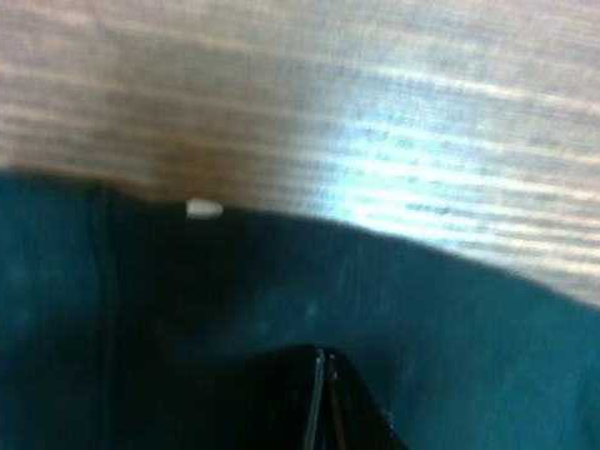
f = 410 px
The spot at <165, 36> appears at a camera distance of 0.094 m.
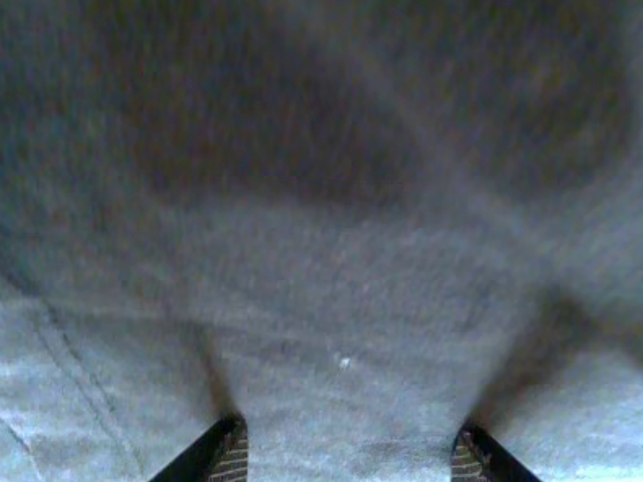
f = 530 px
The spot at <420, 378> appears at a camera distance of 0.081 m.
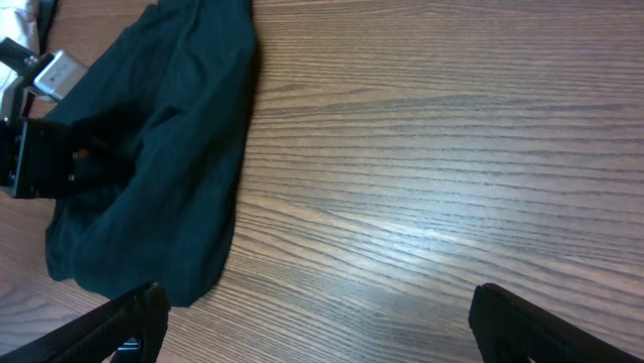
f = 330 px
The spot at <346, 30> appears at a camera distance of 0.330 m.
